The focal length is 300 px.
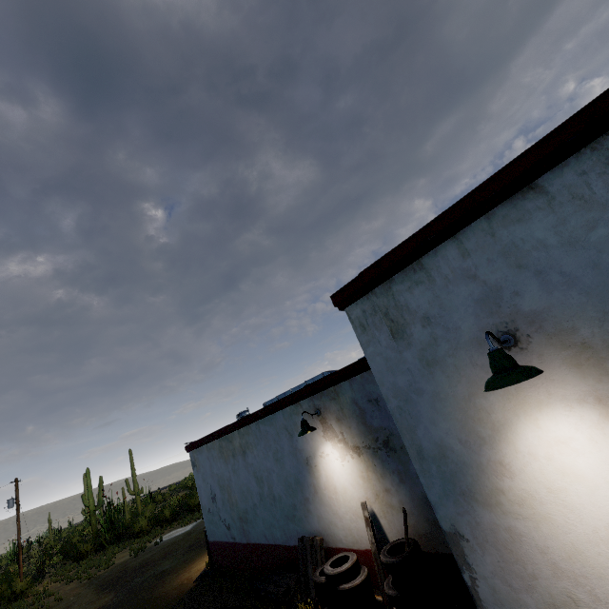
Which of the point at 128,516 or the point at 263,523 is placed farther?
the point at 128,516

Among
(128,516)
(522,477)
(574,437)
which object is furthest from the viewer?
(128,516)

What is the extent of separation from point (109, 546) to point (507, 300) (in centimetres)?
3834

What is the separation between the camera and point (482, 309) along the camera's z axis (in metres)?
3.10

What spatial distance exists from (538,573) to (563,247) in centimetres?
301

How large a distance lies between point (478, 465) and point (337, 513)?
470 centimetres

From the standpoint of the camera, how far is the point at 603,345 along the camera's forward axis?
248 cm

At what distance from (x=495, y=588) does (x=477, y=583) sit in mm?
177

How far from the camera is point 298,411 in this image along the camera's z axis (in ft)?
24.7

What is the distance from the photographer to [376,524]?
5.99m

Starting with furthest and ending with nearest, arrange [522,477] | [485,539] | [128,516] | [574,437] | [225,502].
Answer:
[128,516] → [225,502] → [485,539] → [522,477] → [574,437]

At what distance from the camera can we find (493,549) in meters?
3.10

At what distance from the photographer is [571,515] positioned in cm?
266

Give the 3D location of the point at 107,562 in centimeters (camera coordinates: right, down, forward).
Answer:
(-1347, 1762, 2077)

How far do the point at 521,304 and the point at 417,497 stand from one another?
421cm

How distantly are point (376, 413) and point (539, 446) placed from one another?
330cm

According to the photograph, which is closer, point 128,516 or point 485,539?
point 485,539

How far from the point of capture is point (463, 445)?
129 inches

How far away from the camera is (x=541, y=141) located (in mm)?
2658

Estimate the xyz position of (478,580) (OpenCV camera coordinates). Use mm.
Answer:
(1833, 2918, 3215)

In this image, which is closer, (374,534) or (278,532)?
(374,534)

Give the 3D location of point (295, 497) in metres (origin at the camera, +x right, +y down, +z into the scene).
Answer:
(-0.23, 4.87, 7.69)

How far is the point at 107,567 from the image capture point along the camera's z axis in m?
20.3
